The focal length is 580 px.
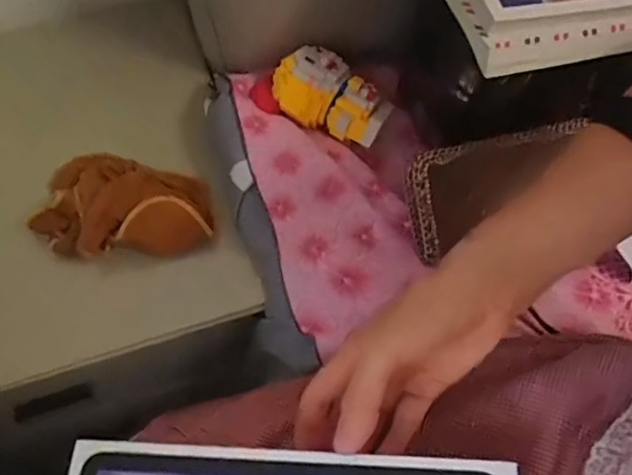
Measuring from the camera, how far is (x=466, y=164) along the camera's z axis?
0.483m

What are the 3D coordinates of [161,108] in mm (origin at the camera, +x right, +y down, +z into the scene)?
(-184, -154, 688)

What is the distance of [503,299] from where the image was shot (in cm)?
33.6

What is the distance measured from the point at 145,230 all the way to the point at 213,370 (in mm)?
273

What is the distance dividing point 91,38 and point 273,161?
29.0 centimetres

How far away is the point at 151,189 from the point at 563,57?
0.349 m

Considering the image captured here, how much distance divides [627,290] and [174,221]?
16.17 inches

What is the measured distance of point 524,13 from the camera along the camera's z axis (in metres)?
0.361

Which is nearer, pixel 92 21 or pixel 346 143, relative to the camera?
pixel 346 143

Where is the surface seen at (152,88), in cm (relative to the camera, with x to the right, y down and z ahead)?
(-19.1, -17.4, 67.3)

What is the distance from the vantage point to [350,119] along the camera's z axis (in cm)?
52.0

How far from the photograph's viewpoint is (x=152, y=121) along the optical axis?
0.702 meters

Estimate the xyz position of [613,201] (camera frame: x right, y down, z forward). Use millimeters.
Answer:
(162, -19, 314)

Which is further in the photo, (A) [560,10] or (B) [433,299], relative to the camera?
(A) [560,10]

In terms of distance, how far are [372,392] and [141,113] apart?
0.509 metres

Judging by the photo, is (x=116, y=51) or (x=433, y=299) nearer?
(x=433, y=299)

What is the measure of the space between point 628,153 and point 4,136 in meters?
0.685

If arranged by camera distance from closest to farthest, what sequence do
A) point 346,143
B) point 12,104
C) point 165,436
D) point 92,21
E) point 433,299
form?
point 433,299 → point 165,436 → point 346,143 → point 92,21 → point 12,104

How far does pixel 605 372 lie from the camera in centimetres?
37.9

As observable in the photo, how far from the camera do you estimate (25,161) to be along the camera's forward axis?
0.731 meters

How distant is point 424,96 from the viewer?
0.549 meters

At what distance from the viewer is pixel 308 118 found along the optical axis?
0.534m

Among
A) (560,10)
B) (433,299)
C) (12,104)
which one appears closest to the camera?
(433,299)
